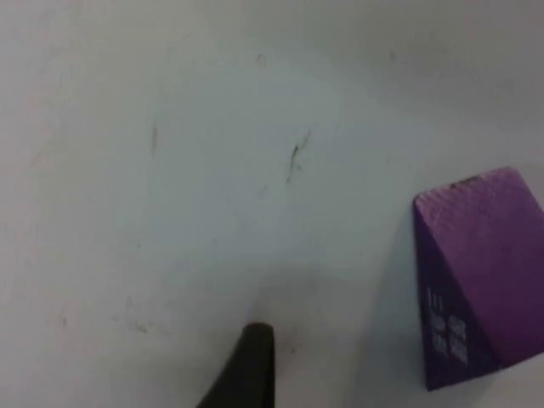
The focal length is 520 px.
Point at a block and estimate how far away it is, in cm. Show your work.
Position in the image: (476, 280)
Opposite edges: (475, 176), (489, 373)
Size in pixels = √((489 − 475)² + (373 − 176)²) = 197 px
Actual size ≈ 4.6 cm
Distance from the camera = focal length × actual size ÷ size in pixels = 520 × 4.6 ÷ 197 = 12.1 cm
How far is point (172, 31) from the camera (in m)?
0.092
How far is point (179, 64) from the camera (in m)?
0.094
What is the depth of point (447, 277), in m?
0.123
